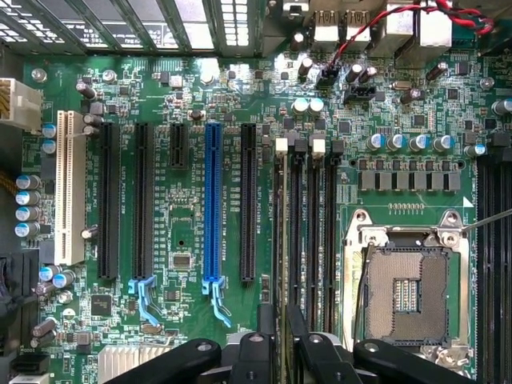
the ram z distance from camera (centimetres): 18.8
estimated depth of the empty CPU socket (centimetres): 18.9
the motherboard depth value (centimetres): 18.9
width across the empty CPU socket (centimetres): 4.8
